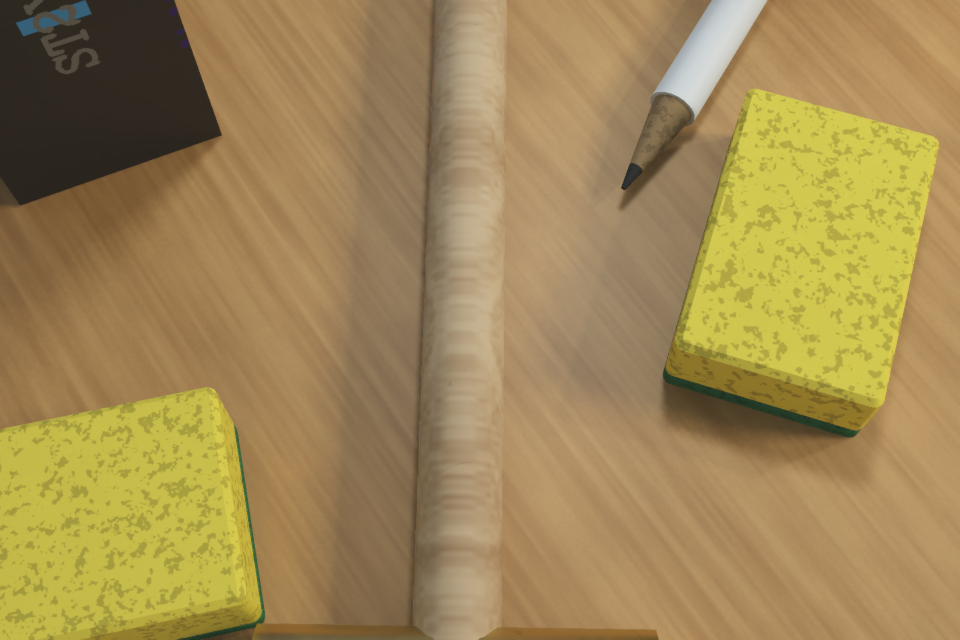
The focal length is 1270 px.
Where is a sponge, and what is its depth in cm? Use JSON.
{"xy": [804, 264], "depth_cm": 38.0}
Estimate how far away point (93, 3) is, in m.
0.355
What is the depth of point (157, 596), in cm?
33.6
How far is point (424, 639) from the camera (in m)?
0.343
